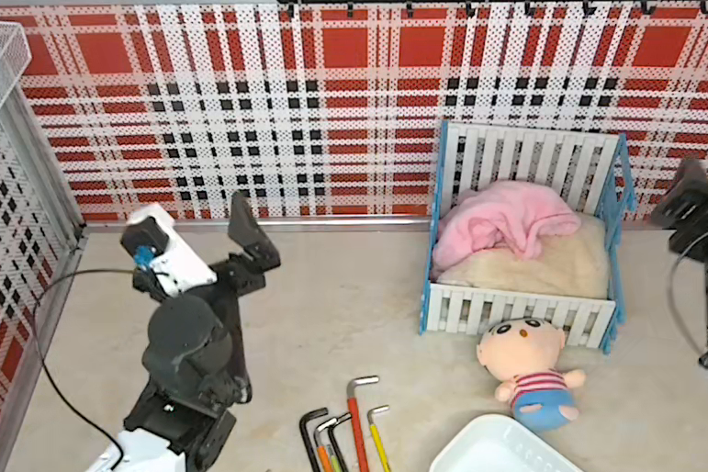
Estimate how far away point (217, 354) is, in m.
0.577
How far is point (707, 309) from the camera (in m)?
0.581
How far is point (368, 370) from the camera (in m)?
1.035
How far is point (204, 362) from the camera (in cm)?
56.8
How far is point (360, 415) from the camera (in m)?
0.984
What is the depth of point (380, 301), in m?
1.151
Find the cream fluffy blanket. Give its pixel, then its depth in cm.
(574, 261), 106.3 cm
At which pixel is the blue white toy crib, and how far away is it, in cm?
(522, 237), 101.3 cm
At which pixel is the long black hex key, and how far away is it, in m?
(303, 423), 0.973 m
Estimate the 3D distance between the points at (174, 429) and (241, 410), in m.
0.417
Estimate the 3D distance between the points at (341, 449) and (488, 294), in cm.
31.5
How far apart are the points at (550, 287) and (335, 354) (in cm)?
34.8
